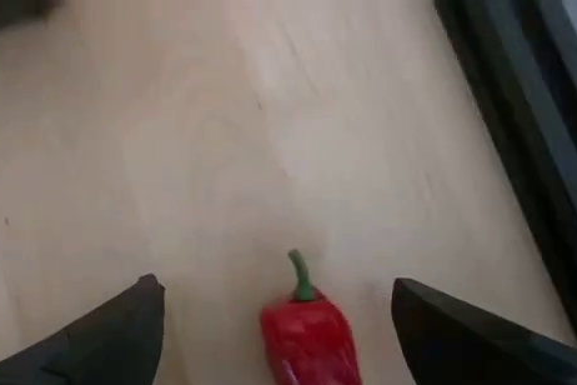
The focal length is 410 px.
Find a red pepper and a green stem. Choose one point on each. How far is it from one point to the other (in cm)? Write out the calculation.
Red pepper: pixel (307, 333), depth ≈ 10.1 cm
Green stem: pixel (305, 291), depth ≈ 11.4 cm
Gap in the image plane ≈ 0.8 cm
Depth gap = 11.4 - 10.1 = 1.3 cm
Total distance = sqrt(gap in the image plane^2 + depth gap^2) = sqrt(0.8^2 + 1.3^2) = 1.5 cm
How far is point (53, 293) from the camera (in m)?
0.123
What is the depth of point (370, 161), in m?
0.123
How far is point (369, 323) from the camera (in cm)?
11.8
